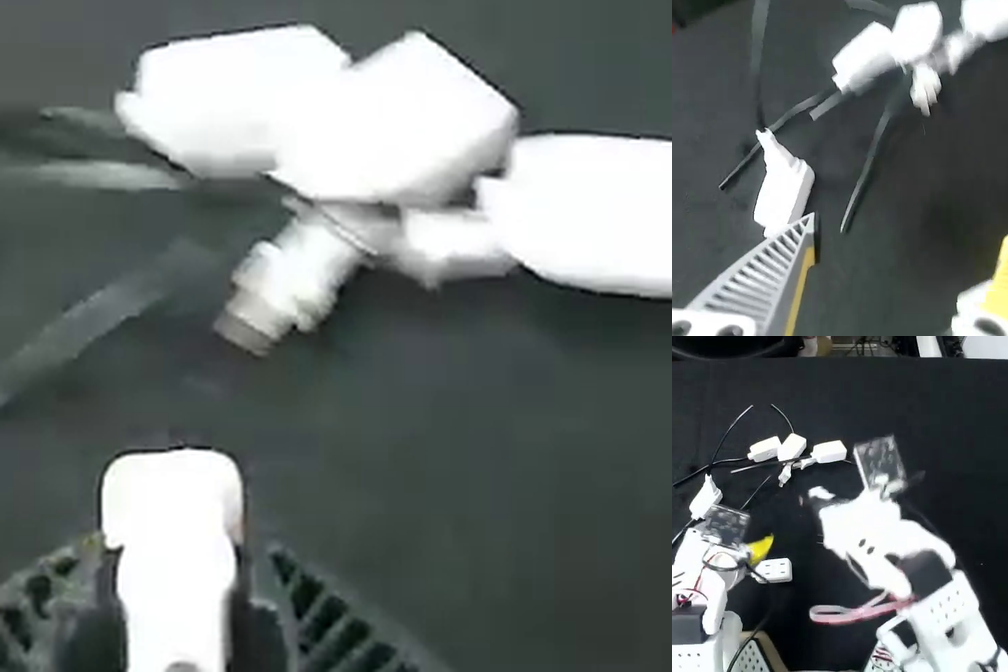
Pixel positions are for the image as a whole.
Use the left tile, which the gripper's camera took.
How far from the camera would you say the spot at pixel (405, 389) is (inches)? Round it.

12 inches.

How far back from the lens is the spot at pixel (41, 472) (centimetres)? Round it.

30 centimetres.

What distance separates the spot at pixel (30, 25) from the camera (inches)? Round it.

14 inches.

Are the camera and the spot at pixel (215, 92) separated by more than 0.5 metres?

No.

